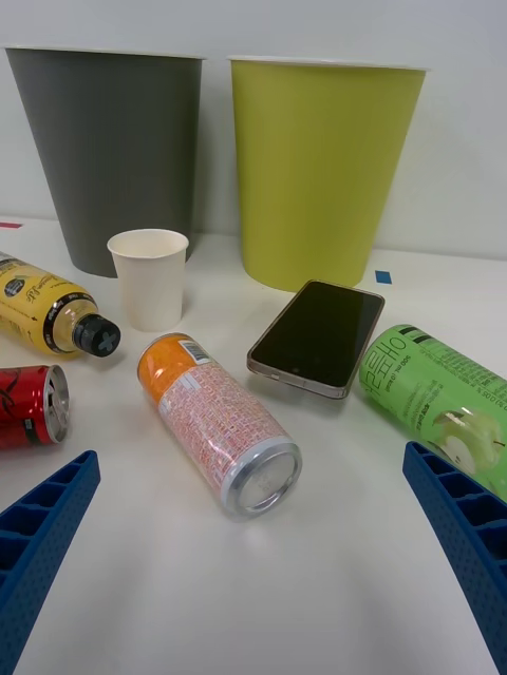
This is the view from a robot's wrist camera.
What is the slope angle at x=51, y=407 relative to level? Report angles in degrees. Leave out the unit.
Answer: 83
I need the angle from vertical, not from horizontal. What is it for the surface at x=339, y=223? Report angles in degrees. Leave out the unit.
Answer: 8
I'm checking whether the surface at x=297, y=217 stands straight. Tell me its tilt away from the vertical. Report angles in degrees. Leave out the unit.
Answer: 5
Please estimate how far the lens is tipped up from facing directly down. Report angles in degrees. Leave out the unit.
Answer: 57
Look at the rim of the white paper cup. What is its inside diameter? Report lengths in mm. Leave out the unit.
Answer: 63
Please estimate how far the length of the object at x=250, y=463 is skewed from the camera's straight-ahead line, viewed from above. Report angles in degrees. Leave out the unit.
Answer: 38
